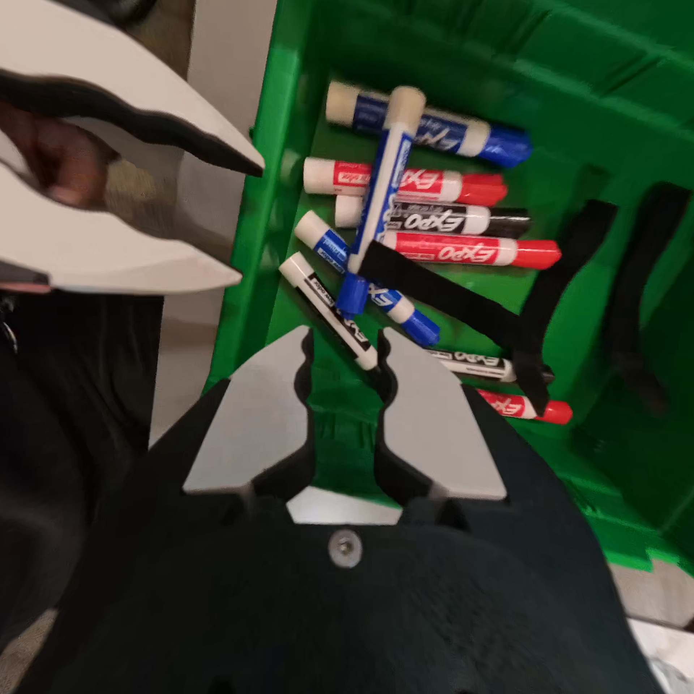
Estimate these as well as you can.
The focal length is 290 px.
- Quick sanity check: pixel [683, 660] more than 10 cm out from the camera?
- Yes
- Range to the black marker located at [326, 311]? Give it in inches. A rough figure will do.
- Approximately 8 in
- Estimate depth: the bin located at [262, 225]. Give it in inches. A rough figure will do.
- Approximately 6 in
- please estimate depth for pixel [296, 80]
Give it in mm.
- Approximately 135 mm
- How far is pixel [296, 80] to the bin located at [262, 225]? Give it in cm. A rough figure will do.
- Approximately 7 cm
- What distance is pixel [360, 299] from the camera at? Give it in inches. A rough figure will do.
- Approximately 7 in
